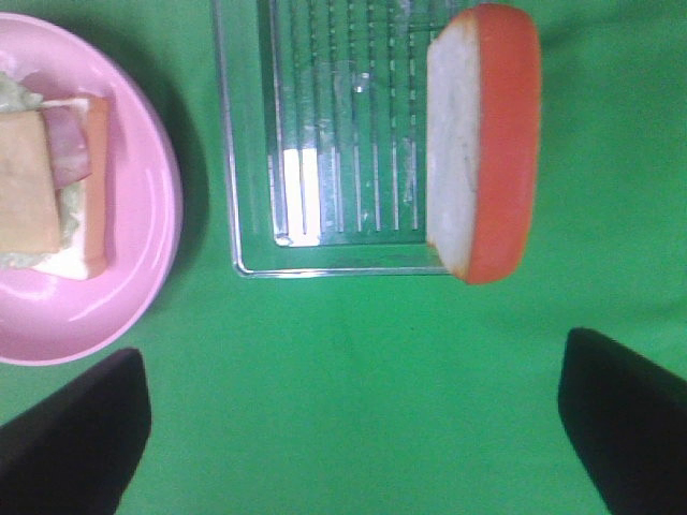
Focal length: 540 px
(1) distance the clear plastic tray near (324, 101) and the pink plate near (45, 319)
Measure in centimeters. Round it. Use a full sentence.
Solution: The segment joining the clear plastic tray near (324, 101) and the pink plate near (45, 319) has a length of 23 cm.
